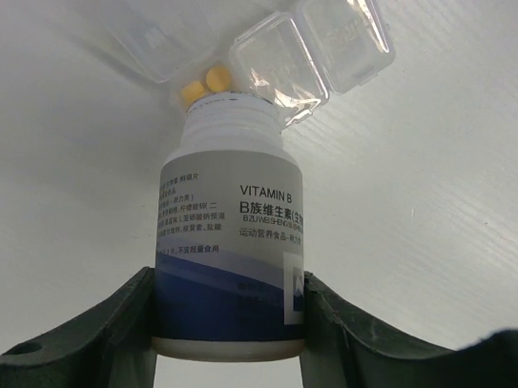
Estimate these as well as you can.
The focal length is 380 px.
Looking at this picture, how long is the small bottle near (x=230, y=257), in mm? Number only.
Answer: 84
Estimate the distance from the camera to the small bottle near (x=230, y=257). (Unit: mm) Number only.
Answer: 105
The small bottle near (x=230, y=257): how wide, in mm? Number only.
Answer: 46
